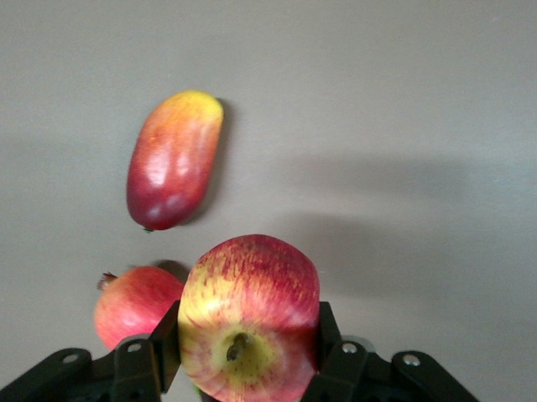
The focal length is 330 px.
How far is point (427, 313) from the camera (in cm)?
29.2
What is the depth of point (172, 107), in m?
0.249
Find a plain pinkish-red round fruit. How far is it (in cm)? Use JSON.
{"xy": [132, 306], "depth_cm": 25.2}
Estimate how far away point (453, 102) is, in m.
0.270
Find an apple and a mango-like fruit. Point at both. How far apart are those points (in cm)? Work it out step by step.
Apple: pixel (248, 322), depth: about 12.2 cm
Mango-like fruit: pixel (172, 161), depth: about 24.8 cm
Offset across the image: about 10.2 cm
Depth offset = 24.8 - 12.2 = 12.6 cm
Distance = sqrt(offset across the image^2 + depth offset^2) = sqrt(10.2^2 + 12.6^2) = 16.2 cm
